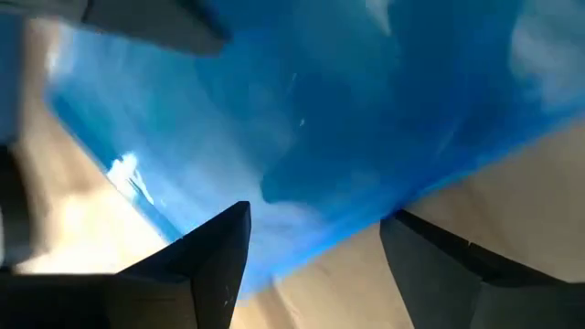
The distance between the lens and the blue case at [311, 137] is 115 mm.
In the wrist view, the vertical jog that puts the tool tip in line with the blue case at [311, 137] is 27 mm up.
The lateral offset of the blue case at [311, 137] from the gripper fingertips is 4 mm left.
